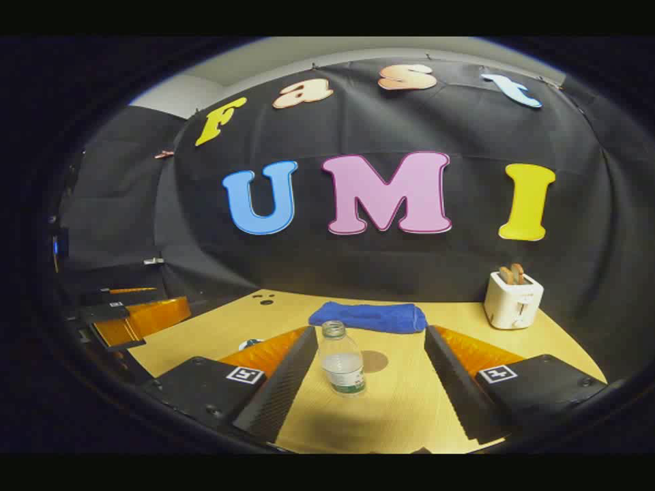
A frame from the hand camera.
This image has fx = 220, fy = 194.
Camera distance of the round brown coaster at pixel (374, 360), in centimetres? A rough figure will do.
46 centimetres
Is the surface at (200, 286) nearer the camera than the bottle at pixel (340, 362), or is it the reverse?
the bottle at pixel (340, 362)
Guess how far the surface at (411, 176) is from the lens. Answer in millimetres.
640 millimetres
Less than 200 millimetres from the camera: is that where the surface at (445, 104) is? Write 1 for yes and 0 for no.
0
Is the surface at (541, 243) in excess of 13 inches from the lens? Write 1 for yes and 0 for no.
1
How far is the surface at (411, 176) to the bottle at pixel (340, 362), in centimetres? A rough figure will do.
61 centimetres
